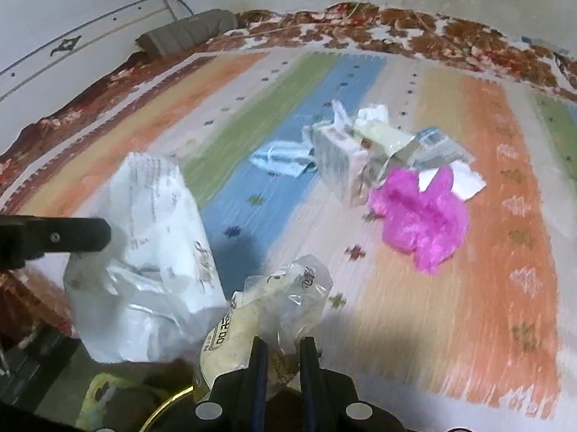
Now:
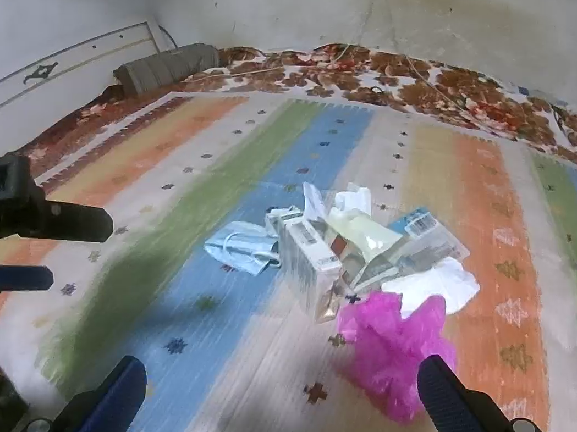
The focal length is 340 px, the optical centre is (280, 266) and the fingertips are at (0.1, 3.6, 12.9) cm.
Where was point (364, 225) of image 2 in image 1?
[384, 130]
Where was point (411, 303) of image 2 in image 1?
[426, 180]
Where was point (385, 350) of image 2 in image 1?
[409, 210]
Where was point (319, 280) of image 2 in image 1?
[351, 166]
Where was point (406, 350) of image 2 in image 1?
[426, 205]
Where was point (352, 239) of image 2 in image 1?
[375, 140]
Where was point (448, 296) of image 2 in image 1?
[459, 187]
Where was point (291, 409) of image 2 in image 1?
[335, 265]
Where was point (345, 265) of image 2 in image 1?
[371, 163]
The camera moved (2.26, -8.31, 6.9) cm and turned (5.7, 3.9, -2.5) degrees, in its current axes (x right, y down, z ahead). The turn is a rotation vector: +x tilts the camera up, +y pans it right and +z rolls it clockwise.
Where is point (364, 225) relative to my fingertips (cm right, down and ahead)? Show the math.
Match in image 1: (384, 130)
Lens distortion: too large to triangulate
Estimated depth ≈ 33.6 cm
Right of the camera ≈ 8.6 cm
Down from the camera ≈ -4.2 cm
From the fingertips = (right, down, depth) - fingertips = (8.6, -4.2, 33.6) - (0.1, 3.6, 12.9) = (8.5, -7.8, 20.7) cm
Is that point where the fingertips would close? no
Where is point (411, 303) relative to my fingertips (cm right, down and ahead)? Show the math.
Match in image 1: (426, 180)
Lens distortion: too large to triangulate
Estimated depth ≈ 32.7 cm
Right of the camera ≈ 13.3 cm
Down from the camera ≈ 3.8 cm
From the fingertips = (right, down, depth) - fingertips = (13.3, 3.8, 32.7) - (0.1, 3.6, 12.9) = (13.2, 0.2, 19.8) cm
Is that point where the fingertips would close? no
